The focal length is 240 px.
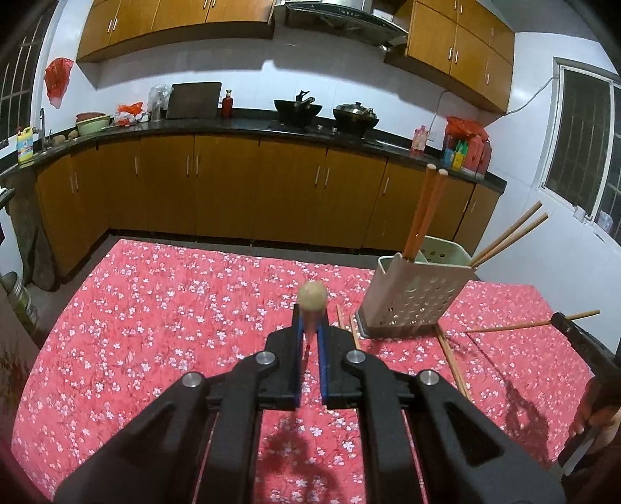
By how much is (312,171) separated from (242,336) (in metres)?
1.176

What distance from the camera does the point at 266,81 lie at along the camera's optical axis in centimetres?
141.0

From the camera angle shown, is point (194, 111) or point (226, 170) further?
point (194, 111)

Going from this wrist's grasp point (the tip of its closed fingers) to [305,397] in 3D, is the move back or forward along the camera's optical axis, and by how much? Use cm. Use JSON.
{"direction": "forward", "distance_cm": 10.2}

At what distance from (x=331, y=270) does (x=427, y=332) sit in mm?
206

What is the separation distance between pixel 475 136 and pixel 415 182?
844 mm

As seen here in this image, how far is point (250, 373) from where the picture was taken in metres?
0.069

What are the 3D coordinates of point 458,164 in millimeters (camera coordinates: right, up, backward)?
(1277, 758, -1663)

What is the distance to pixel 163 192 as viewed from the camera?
1242mm

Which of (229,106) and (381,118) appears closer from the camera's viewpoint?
(229,106)

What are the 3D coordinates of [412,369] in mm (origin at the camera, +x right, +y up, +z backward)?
(143, -162, -280)

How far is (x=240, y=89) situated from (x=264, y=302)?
1734mm

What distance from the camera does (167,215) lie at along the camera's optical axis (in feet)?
4.378

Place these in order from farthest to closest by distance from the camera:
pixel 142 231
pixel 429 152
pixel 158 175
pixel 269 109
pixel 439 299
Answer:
1. pixel 429 152
2. pixel 269 109
3. pixel 142 231
4. pixel 158 175
5. pixel 439 299

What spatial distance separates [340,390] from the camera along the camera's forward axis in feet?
0.219

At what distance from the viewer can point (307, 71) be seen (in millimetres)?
1398

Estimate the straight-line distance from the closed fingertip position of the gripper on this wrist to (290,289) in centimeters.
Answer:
24.9

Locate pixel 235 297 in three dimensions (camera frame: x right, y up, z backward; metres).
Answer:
(-0.109, -0.067, -0.338)

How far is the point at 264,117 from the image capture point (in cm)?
155.0

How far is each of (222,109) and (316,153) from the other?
2.827 ft

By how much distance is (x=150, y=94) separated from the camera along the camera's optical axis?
3.925 ft

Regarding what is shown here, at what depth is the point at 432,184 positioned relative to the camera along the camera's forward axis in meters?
0.158

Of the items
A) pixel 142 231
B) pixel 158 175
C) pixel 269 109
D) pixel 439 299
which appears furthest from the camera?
pixel 269 109

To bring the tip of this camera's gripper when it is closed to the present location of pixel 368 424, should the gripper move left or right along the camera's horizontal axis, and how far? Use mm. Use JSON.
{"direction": "right", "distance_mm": 16}

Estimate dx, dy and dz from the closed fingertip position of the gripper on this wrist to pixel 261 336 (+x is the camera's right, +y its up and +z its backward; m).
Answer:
(-0.063, -0.074, -0.163)

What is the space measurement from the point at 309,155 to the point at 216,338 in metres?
1.180
